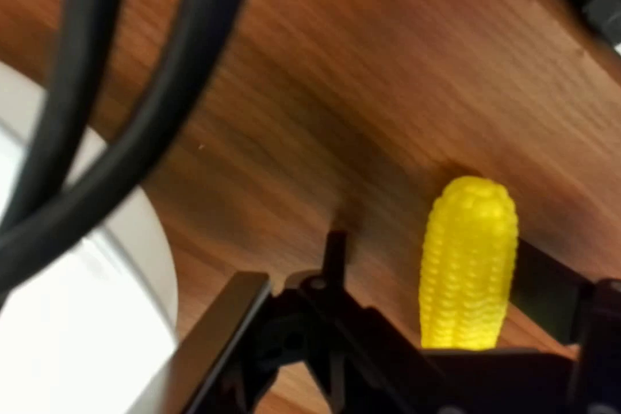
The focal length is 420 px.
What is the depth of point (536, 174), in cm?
14.8
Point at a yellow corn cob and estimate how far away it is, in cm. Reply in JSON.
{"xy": [470, 246], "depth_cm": 14.3}
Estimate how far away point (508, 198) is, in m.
0.143
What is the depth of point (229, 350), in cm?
9.3
